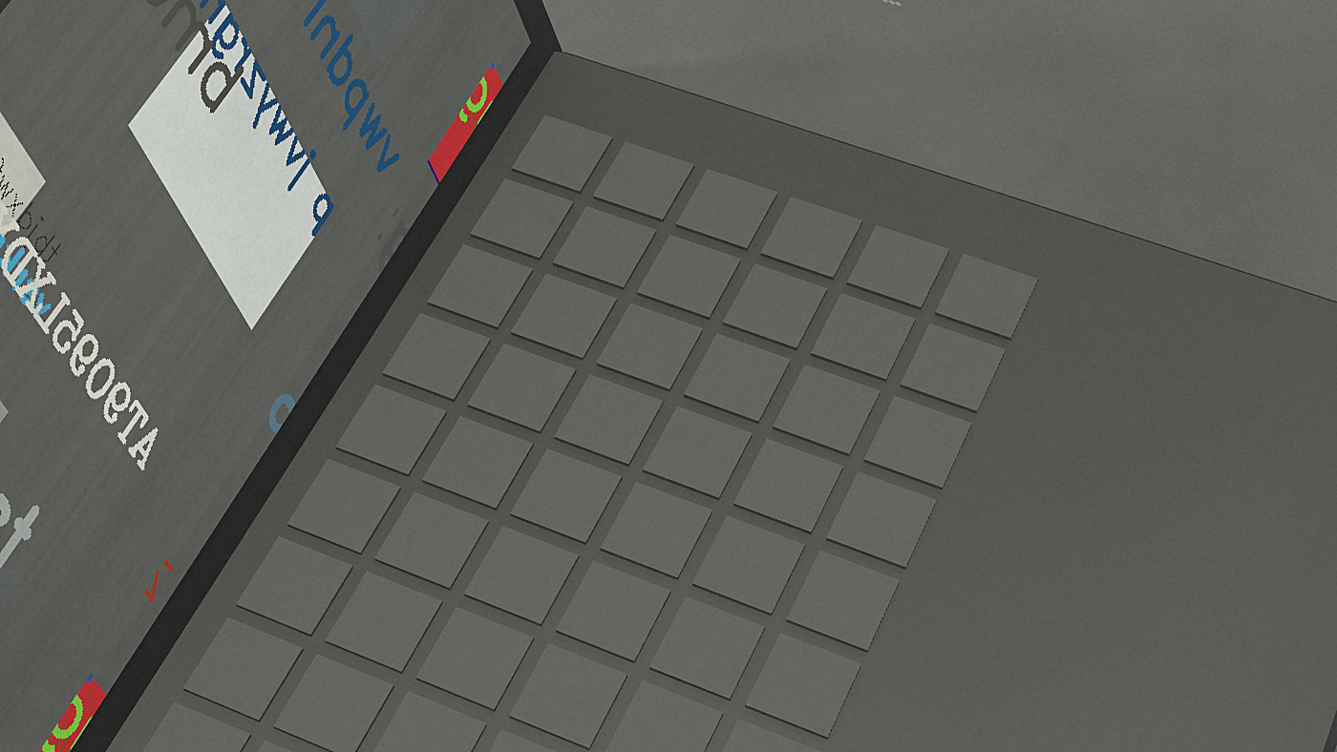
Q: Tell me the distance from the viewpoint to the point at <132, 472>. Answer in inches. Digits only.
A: 16.4
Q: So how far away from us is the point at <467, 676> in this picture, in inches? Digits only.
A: 16.9
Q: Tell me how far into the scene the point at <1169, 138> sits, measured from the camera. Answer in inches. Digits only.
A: 20.2
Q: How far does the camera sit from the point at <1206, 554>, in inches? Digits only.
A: 17.4
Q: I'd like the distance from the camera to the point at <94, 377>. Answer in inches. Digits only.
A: 15.9
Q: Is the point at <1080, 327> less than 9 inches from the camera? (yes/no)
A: no
